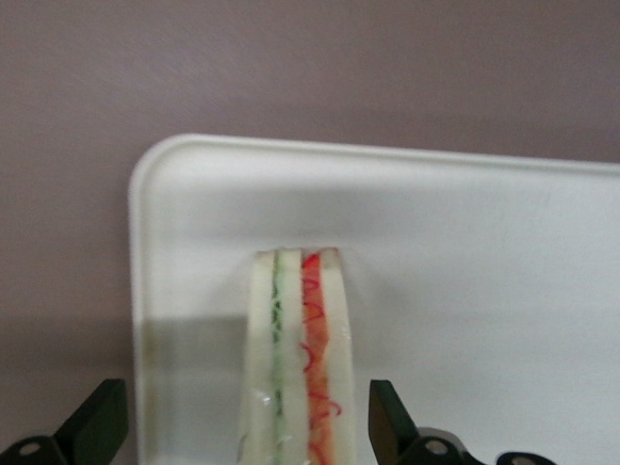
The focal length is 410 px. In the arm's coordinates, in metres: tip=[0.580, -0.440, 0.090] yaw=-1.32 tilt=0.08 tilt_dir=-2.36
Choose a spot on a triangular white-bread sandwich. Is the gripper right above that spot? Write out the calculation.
Triangular white-bread sandwich: pixel (296, 447)
Where the gripper would land: (253, 334)
Gap right in the image ≈ 0.018 m
Gap up in the image ≈ -0.037 m
Image right, in the arm's axes = (cos(yaw), sin(yaw)) = (cos(-1.32), sin(-1.32)) = (0.248, -0.969)
Image up, in the arm's axes = (-sin(yaw), cos(yaw)) = (0.969, 0.248)
Move = gap right × image right + gap up × image up = 0.018 × (0.248, -0.969) + (-0.037) × (0.969, 0.248) = (-0.031, -0.027) m
New position = tip + move = (0.580, -0.440) + (-0.031, -0.027) = (0.549, -0.467) m
Distance to move = √((-0.031)² + (-0.027)²) = 0.041 m
Lined up (within 0.02 m)? 0.041 ≥ 0.02, so no
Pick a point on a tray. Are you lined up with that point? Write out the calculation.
Tray: pixel (482, 258)
Where the gripper would land: (253, 334)
Gap right in the image ≈ 0.139 m
Gap up in the image ≈ 0.026 m
Image right, in the arm's axes = (cos(yaw), sin(yaw)) = (cos(-1.32), sin(-1.32)) = (0.248, -0.969)
Image up, in the arm's axes = (-sin(yaw), cos(yaw)) = (0.969, 0.248)
Move = gap right × image right + gap up × image up = 0.139 × (0.248, -0.969) + 0.026 × (0.969, 0.248) = (0.060, -0.128) m
New position = tip + move = (0.580, -0.440) + (0.060, -0.128) = (0.640, -0.568) m
Distance to move = √(0.060² + (-0.128)²) = 0.141 m
Lined up (within 0.02 m)? 0.141 ≥ 0.02, so no
